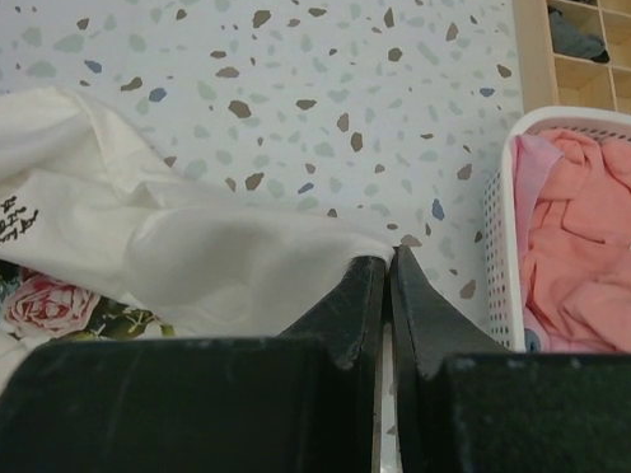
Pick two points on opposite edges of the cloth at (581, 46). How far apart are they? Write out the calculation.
Physical size ≈ 7.3 cm
Edge pixels: (549, 26), (606, 63)
Apparent size = √((606 − 549)² + (63 − 26)²) = 68 px
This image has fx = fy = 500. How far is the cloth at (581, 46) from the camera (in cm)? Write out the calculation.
Distance = focal length × physical size / apparent size = 500 × 7.3 / 68 = 53.7 cm
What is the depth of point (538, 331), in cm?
40.1
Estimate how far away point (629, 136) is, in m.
0.496
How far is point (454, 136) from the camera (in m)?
0.522
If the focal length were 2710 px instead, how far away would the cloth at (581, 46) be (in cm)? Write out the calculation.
Distance = focal length × physical size / apparent size = 2710 × 7.3 / 68 = 290.9 cm
